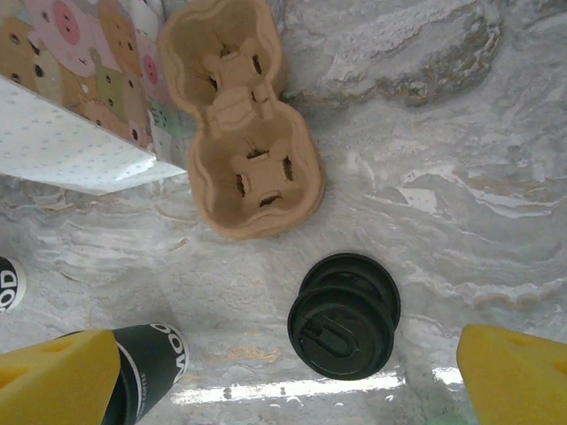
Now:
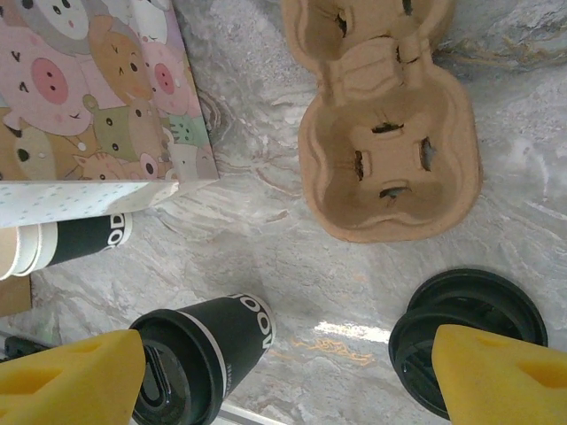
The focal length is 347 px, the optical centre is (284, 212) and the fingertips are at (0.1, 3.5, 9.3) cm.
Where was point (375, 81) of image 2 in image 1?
[240, 115]
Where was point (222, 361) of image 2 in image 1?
[136, 371]
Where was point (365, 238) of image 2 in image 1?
[249, 231]
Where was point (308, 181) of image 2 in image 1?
[199, 197]
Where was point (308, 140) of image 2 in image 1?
[195, 164]
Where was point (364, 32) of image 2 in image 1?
[229, 86]
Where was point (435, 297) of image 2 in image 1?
[316, 278]
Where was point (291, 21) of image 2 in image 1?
[171, 78]
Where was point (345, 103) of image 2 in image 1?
[221, 135]
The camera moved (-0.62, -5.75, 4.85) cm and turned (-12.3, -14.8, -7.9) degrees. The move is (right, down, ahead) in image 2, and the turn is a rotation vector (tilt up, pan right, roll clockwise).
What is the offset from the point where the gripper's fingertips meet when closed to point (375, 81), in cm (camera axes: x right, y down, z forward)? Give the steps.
Same point in image 1: (240, 115)
Lens distortion: small
Without the rotation = (240, 115) rotated by (12.3, 14.8, 7.9) degrees = (351, 28)
Shift in y = 28 - 81 = -53 px
Pixels from centre = 28 - 212 = -184 px
Depth = (focal length × move down - pixels from centre × move ahead) / shift = (347 × (-5.75) - (-184) × 4.85) / (-53) = (-1995.25 - (-892.4)) / (-53) = -1102.85 / (-53) = 20.8 cm
Right of the camera = (x - centre x) × depth / focal length = (375 - 284) × 20.8 / 347 = 5.5 cm
Down from the camera = (y - centre y) × depth / focal length = (81 - 212) × 20.8 / 347 = -7.9 cm
Offset = (right, down, depth) - fingertips = (5.5, -7.9, 20.8) - (0.1, 3.5, 9.3) = (5.4, -11.4, 11.5) cm
Would the fingertips close on that exact spot? no
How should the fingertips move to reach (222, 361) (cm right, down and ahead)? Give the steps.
Same point in image 1: (136, 371)
Lens distortion: small
Without the rotation = (136, 371) rotated by (12.3, 14.8, 7.9) degrees = (227, 267)
Shift in y = 267 - 361 = -94 px
Pixels from centre = 267 - 212 = 55 px
Depth = (focal length × move down - pixels from centre × move ahead) / shift = (347 × (-5.75) - 55 × 4.85) / (-94) = (-1995.25 - 266.75) / (-94) = -2262 / (-94) = 24.1 cm
Right of the camera = (x - centre x) × depth / focal length = (222 - 284) × 24.1 / 347 = -4.3 cm
Down from the camera = (y - centre y) × depth / focal length = (361 - 212) × 24.1 / 347 = 10.3 cm
Offset = (right, down, depth) - fingertips = (-4.3, 10.3, 24.1) - (0.1, 3.5, 9.3) = (-4.4, 6.8, 14.8) cm
Would the fingertips close on that exact spot? no
